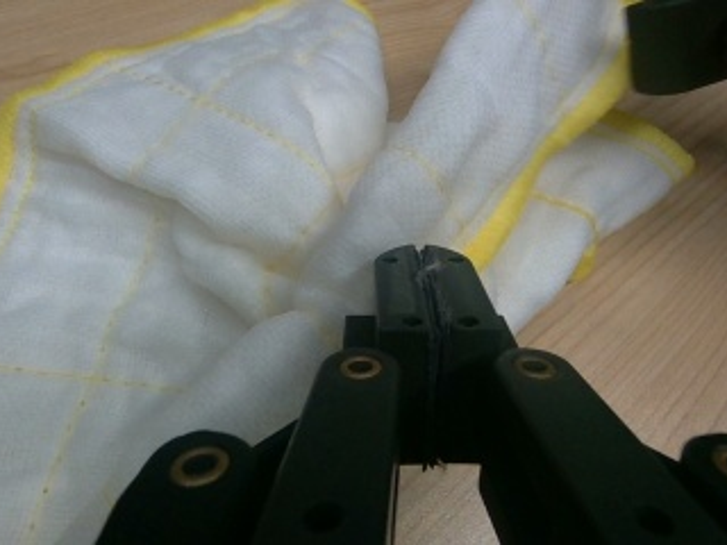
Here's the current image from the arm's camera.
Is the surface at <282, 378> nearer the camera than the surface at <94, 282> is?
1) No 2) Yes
2
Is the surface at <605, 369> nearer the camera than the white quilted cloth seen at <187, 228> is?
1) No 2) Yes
1
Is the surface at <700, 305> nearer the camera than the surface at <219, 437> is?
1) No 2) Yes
1
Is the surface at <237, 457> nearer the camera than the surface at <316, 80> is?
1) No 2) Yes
2
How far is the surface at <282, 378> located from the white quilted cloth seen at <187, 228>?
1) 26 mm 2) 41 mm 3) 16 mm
2
